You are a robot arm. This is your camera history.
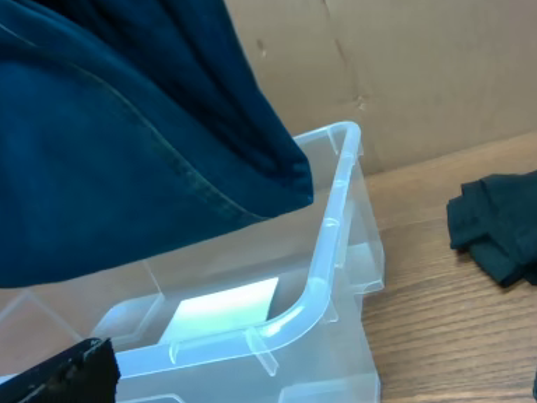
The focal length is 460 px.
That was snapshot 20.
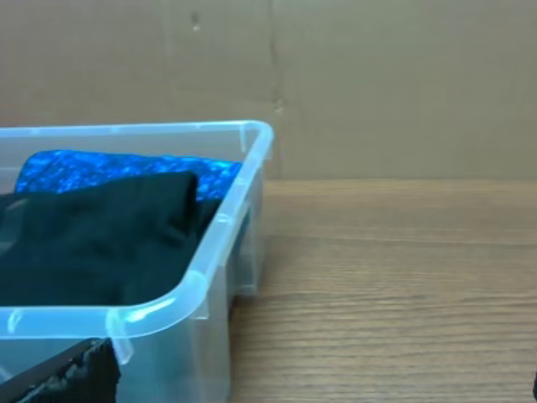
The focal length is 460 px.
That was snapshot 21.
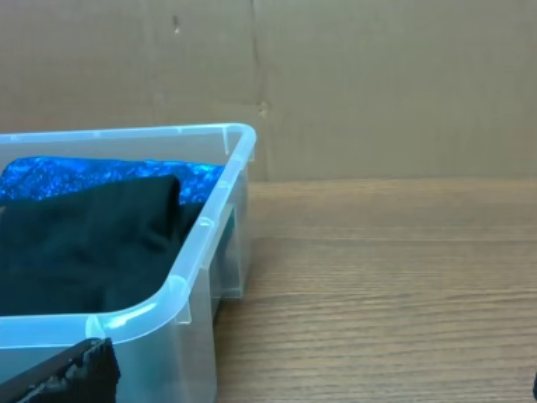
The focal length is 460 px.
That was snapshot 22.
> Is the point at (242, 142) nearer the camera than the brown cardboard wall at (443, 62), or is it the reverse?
the point at (242, 142)
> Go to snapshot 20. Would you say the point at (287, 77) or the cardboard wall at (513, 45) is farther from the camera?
the point at (287, 77)
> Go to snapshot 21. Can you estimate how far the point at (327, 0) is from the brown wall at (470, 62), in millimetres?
193 millimeters
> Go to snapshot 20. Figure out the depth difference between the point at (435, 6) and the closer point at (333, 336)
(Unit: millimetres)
288 millimeters
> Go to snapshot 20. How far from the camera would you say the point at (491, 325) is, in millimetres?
314 millimeters
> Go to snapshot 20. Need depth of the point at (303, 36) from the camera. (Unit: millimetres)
580 millimeters
